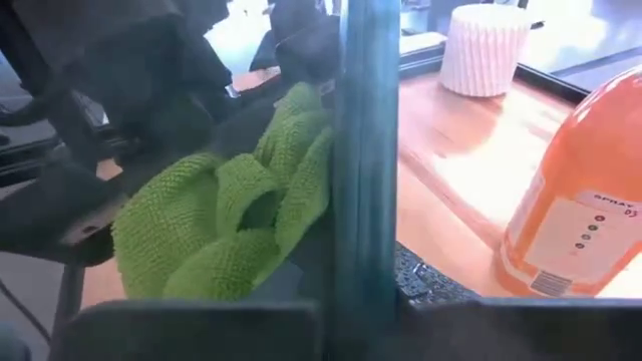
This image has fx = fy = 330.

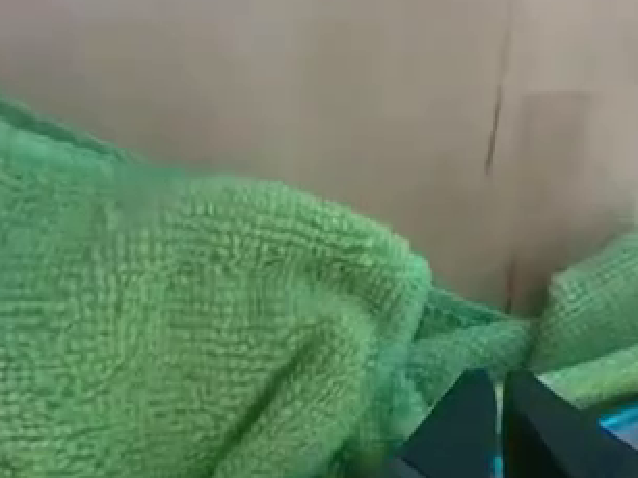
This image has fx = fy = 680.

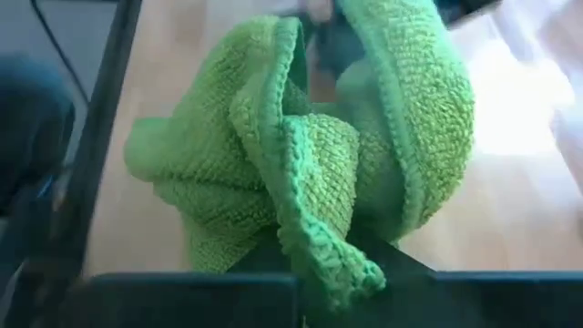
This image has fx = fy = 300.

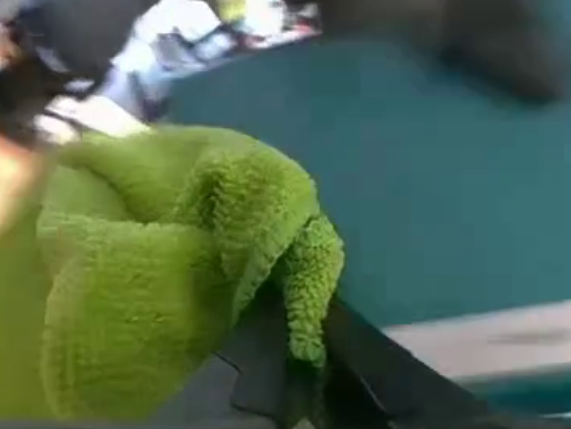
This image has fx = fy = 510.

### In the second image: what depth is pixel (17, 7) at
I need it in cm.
10.9 cm

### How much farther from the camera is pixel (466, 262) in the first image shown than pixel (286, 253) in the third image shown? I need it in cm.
27.6 cm

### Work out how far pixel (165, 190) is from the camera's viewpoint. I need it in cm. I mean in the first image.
11.7 cm

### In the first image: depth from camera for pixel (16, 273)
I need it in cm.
35.8 cm

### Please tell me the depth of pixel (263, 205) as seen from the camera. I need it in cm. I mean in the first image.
11.1 cm

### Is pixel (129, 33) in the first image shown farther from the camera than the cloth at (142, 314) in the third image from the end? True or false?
true

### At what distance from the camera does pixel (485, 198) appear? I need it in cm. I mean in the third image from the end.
12.8 cm

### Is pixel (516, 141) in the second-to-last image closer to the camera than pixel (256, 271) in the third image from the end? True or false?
false

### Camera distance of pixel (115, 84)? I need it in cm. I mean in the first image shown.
14.4 cm

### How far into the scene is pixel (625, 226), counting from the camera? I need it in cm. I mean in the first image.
20.2 cm

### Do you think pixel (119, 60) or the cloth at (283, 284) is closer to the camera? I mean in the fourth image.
the cloth at (283, 284)

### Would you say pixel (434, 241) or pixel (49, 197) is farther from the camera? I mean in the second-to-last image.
pixel (434, 241)

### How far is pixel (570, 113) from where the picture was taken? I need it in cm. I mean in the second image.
12.9 cm

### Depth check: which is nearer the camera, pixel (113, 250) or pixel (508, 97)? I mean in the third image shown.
pixel (113, 250)

